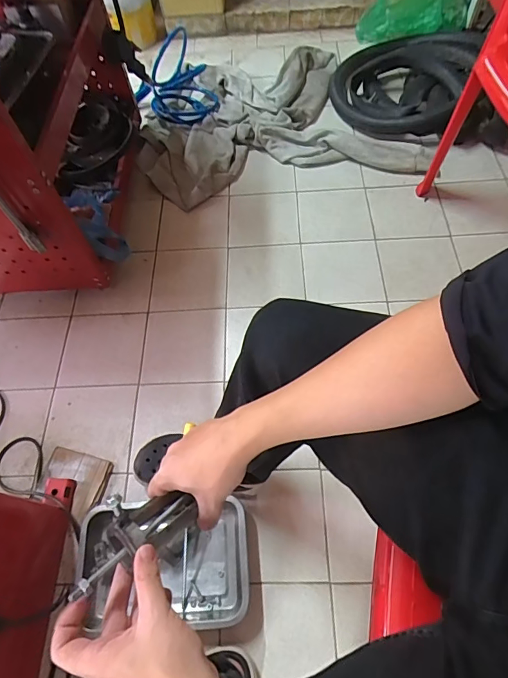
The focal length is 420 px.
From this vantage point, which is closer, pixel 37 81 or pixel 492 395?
pixel 492 395

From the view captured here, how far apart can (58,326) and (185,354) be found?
1.180 ft

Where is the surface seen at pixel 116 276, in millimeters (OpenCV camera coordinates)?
(-380, -173, 1166)

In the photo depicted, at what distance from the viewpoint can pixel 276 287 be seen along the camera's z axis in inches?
43.77

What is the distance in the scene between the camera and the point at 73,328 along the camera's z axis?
110.0 cm

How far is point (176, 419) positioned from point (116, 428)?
0.448ft

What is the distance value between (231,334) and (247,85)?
1.046 meters

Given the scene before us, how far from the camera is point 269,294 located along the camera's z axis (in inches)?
43.39

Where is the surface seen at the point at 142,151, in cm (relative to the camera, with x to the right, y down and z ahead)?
(-36.7, -61.7, 139.4)

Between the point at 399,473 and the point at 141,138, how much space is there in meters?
1.373

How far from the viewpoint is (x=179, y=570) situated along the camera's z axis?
795mm

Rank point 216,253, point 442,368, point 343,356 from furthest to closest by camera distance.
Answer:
1. point 216,253
2. point 343,356
3. point 442,368

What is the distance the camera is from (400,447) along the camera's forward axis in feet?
1.204

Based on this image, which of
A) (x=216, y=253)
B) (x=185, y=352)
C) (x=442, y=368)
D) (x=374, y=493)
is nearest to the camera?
(x=442, y=368)

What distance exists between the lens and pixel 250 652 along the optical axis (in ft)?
2.411

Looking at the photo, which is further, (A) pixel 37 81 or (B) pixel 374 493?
(A) pixel 37 81

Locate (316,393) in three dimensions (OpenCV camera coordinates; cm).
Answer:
(5.2, 4.5, 35.4)

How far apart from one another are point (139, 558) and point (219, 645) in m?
0.516

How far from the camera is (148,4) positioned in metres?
1.758

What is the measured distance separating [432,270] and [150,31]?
168.3 cm

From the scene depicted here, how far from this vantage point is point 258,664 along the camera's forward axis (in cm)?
72.6

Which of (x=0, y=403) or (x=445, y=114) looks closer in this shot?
(x=0, y=403)

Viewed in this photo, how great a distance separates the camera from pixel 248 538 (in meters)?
0.825
